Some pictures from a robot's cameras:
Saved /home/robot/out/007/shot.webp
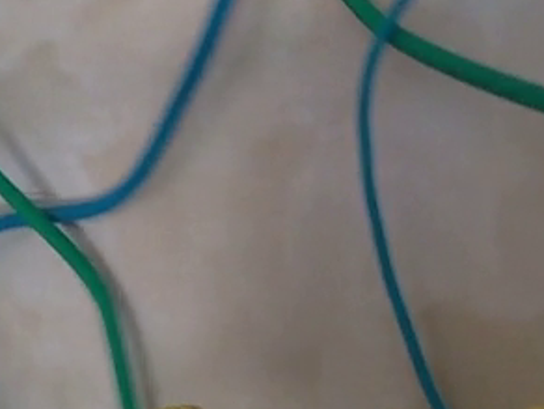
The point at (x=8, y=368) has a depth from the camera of 14.8 cm.
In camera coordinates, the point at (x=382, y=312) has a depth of 10.9 cm.
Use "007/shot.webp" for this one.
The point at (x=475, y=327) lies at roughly 10.2 cm from the camera.
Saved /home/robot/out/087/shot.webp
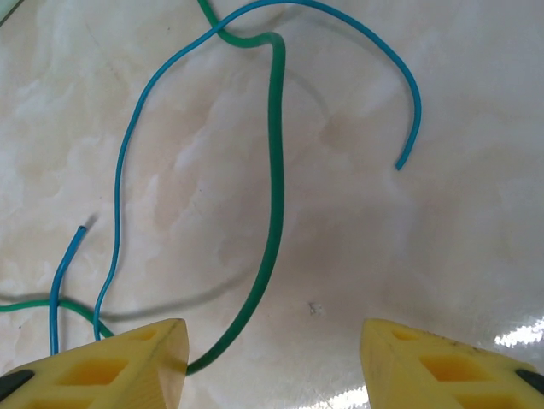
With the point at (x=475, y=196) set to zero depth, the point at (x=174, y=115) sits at 2.9 cm.
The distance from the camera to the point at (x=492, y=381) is 6.0 cm.
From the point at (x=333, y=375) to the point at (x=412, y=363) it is 5.1 cm.
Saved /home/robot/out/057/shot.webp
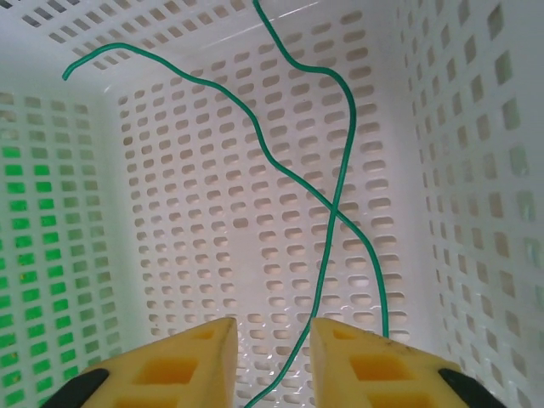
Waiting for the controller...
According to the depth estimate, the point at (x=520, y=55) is 6.7 cm from the camera.
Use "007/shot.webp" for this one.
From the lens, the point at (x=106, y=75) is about 13.2 cm away.
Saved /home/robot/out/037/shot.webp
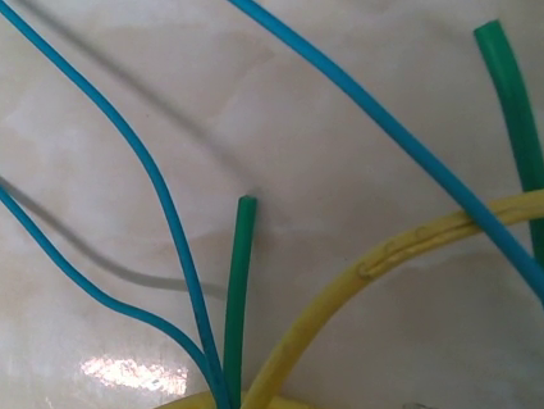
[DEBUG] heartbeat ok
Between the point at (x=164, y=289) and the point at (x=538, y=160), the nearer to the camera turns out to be the point at (x=538, y=160).
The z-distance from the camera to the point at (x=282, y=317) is 8.7 cm.
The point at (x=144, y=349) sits 9.2 cm from the camera.
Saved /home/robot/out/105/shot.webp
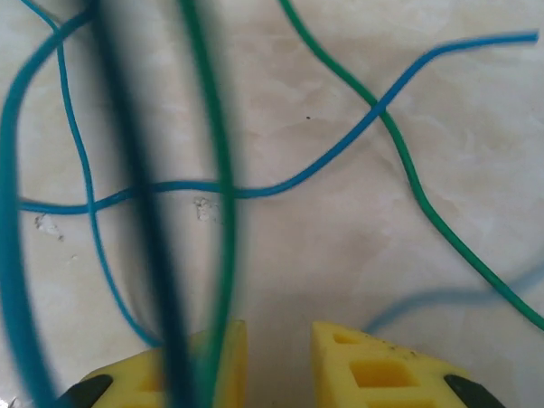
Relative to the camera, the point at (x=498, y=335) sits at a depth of 10.3 cm.
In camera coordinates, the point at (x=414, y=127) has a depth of 12.1 cm.
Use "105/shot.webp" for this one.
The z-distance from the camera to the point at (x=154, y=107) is 12.4 cm.
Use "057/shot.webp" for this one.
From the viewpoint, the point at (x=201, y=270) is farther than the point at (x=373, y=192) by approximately 4.5 cm.
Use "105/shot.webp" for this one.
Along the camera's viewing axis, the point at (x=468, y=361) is 10.1 cm out.
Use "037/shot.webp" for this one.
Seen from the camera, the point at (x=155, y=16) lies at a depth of 8.5 cm.
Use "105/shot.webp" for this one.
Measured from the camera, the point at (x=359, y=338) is 7.9 cm away.
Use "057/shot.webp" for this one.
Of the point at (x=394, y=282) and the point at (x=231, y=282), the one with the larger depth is the point at (x=231, y=282).
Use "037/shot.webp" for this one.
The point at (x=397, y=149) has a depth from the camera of 8.0 cm.
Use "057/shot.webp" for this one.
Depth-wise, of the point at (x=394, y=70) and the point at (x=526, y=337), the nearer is the point at (x=526, y=337).
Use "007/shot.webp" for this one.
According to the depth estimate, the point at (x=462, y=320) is 10.3 cm from the camera.
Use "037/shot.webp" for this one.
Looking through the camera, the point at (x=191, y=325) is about 9.0 cm away.
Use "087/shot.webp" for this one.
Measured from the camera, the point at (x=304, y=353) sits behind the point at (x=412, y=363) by 4.6 cm.
